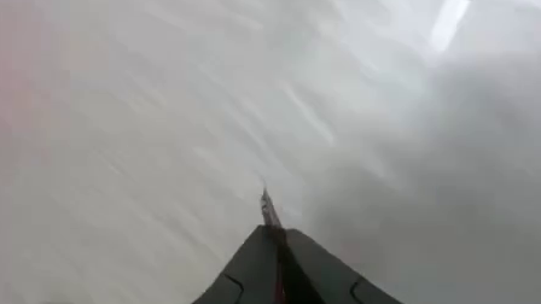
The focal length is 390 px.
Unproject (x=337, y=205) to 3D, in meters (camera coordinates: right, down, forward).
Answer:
(0.023, 0.019, 0.140)

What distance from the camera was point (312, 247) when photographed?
0.294 feet

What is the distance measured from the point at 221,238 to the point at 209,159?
0.111ft

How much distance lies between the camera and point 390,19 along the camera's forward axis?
0.411 ft

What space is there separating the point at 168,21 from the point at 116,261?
0.401 ft

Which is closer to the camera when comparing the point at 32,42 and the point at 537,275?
the point at 537,275

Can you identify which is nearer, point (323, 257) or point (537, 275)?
point (323, 257)

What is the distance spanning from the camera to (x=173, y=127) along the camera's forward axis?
0.555 feet

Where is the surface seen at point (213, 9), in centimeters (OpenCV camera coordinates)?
(-2.3, -5.5, 15.4)

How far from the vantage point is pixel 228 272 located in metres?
0.074

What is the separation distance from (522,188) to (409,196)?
3.0cm

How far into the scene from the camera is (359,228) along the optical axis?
0.137 m

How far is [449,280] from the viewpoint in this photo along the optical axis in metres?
0.126

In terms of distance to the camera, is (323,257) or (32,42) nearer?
(323,257)

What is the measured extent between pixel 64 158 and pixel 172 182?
7.7 centimetres

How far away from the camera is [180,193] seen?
17.2cm

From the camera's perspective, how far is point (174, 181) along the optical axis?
0.172 m
